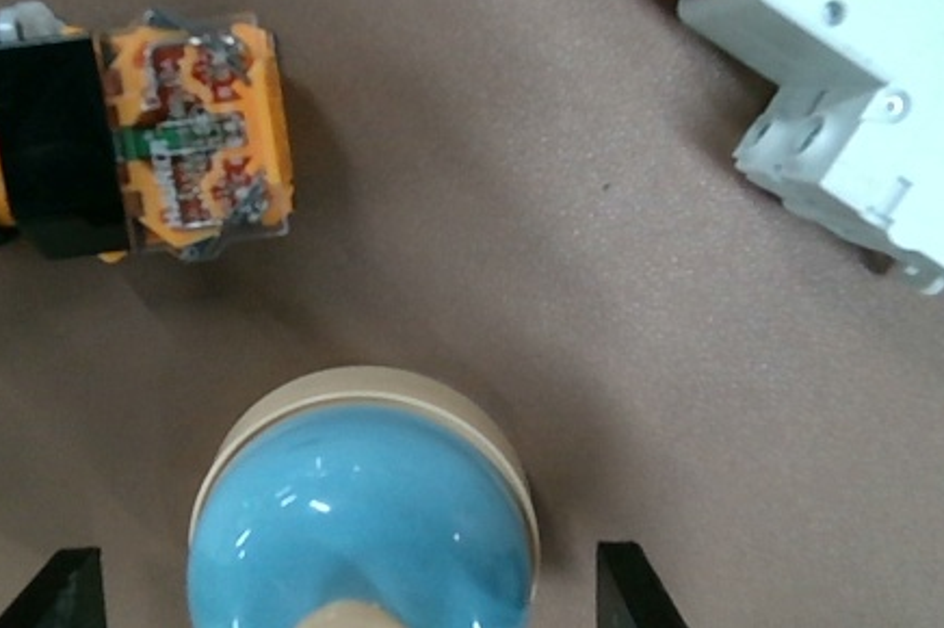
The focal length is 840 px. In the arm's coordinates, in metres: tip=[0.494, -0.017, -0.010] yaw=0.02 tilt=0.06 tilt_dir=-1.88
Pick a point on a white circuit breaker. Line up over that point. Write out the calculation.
White circuit breaker: pixel (932, 100)
Where the gripper would land: (350, 559)
Offset right in the image ≈ 0.083 m
Offset up in the image ≈ 0.087 m
Image right, in the arm's axes = (cos(yaw), sin(yaw)) = (cos(0.02), sin(0.02)) = (1.000, 0.020)
Image up, in the arm's axes = (-sin(yaw), cos(yaw)) = (-0.020, 1.000)
Move = offset right × image right + offset up × image up = 0.083 × (1.000, 0.020) + 0.087 × (-0.020, 1.000) = (0.081, 0.089) m
Goal = tip + move = (0.494, -0.017) + (0.081, 0.089) = (0.575, 0.072) m
Distance to move = √(0.081² + 0.089²) = 0.120 m
Lined up before moving (within 0.02 m)? 0.120 ≥ 0.02, so no
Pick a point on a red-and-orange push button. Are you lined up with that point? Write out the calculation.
Red-and-orange push button: pixel (14, 154)
Where the gripper would land: (350, 559)
Offset right in the image ≈ -0.044 m
Offset up in the image ≈ 0.081 m
Image right, in the arm's axes = (cos(yaw), sin(yaw)) = (cos(0.02), sin(0.02)) = (1.000, 0.020)
Image up, in the arm's axes = (-sin(yaw), cos(yaw)) = (-0.020, 1.000)
Move = offset right × image right + offset up × image up = -0.044 × (1.000, 0.020) + 0.081 × (-0.020, 1.000) = (-0.046, 0.080) m
Goal = tip + move = (0.494, -0.017) + (-0.046, 0.080) = (0.448, 0.063) m
Distance to move = √((-0.046)² + 0.080²) = 0.092 m
Lined up (within 0.02 m)? 0.092 ≥ 0.02, so no
